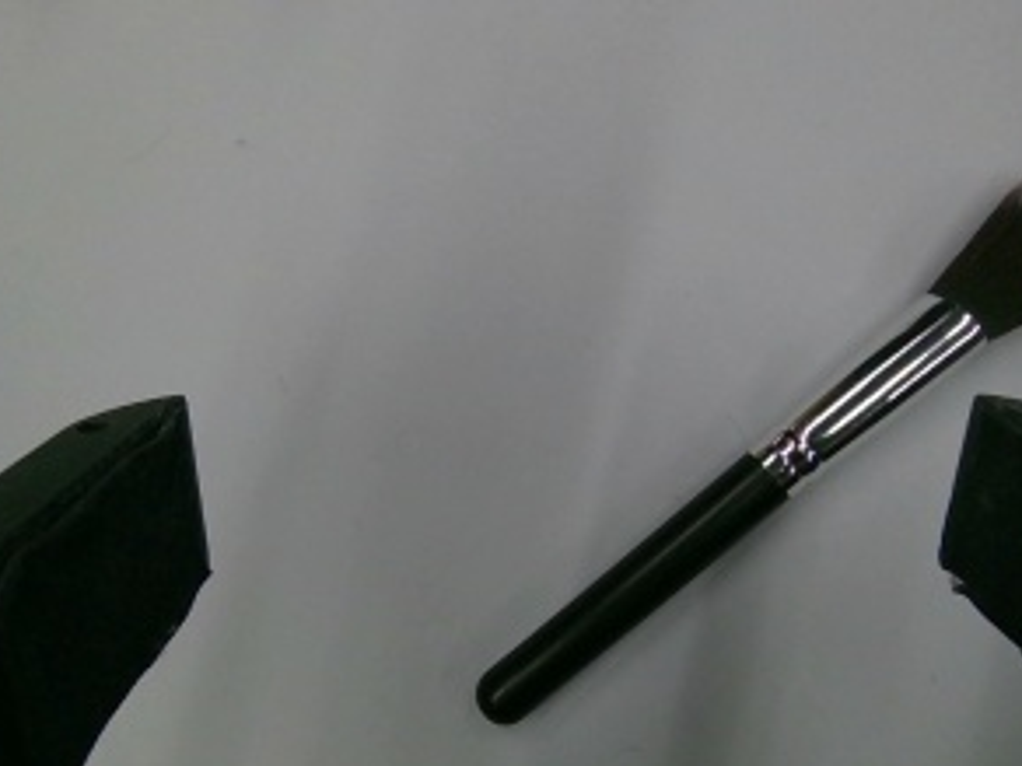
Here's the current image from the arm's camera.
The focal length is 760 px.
Reading the picture like a line of English text, which of the silver ferrule or the black handle would you reach first?
the black handle
After rotating the image a quarter turn to the left, would the silver ferrule sit above or below the black handle?
above
